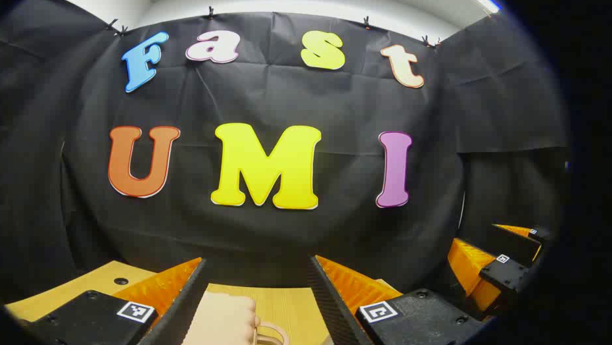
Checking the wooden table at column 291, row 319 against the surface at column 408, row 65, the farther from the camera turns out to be the surface at column 408, row 65.
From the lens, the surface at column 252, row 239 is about 0.58m away.
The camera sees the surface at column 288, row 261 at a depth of 0.60m.
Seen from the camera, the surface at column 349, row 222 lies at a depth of 0.64m.
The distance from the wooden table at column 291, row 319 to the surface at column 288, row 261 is 0.23m.
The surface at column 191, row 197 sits 0.55m from the camera.
